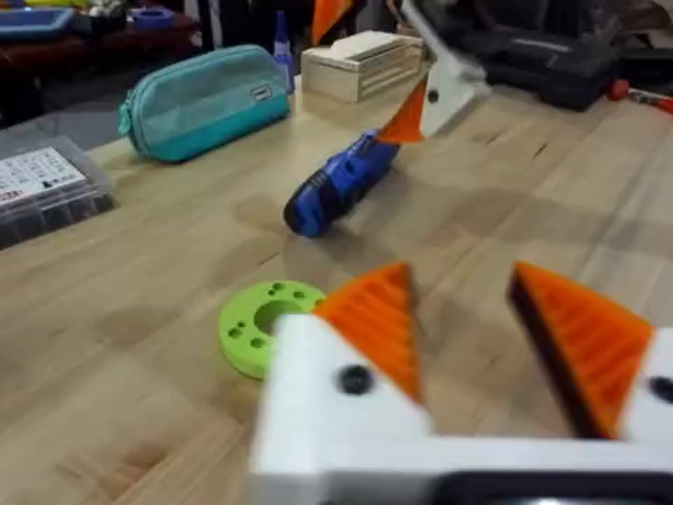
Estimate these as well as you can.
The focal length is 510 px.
**What distance is the surface at (149, 321) from the camera at? A rough figure will do.**
16 inches

**how far apart the surface at (204, 380) and the surface at (647, 195)
A rough figure will do.**
21 inches

**I want to know how far the surface at (110, 216) is from the camera. A rough figure will do.**
20 inches

**Report the depth value at the surface at (282, 267). A rough figure will do.**
18 inches

**Work out how far the surface at (440, 219) is from the camera's viewpoint. A rough figure will do.**
21 inches

